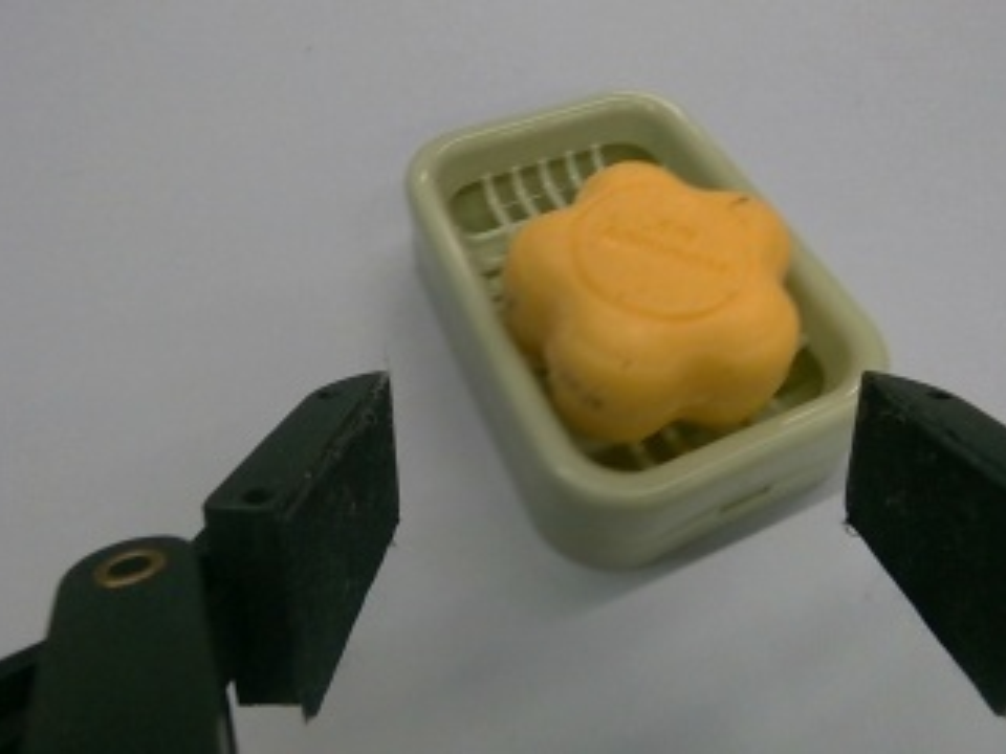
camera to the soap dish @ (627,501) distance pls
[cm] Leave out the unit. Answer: 13.6
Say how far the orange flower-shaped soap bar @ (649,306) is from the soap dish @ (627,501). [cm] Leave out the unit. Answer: 3.9
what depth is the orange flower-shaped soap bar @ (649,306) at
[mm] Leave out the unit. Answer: 128
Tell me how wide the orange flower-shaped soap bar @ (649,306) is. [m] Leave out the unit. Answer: 0.057
